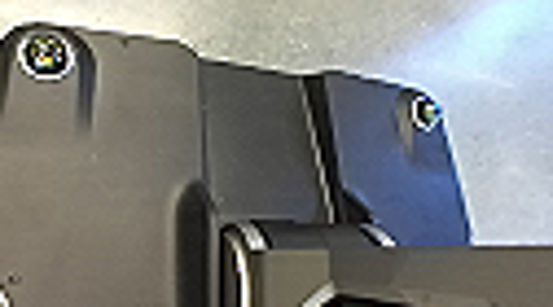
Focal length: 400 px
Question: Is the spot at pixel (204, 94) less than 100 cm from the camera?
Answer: Yes

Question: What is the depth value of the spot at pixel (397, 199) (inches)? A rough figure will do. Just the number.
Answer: 23

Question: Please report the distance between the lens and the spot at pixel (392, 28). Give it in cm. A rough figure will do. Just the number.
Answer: 112

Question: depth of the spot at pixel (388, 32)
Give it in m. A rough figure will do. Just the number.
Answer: 1.11

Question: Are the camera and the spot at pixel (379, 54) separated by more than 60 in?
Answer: No

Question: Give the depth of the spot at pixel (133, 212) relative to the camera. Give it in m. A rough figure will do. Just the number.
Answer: 0.41

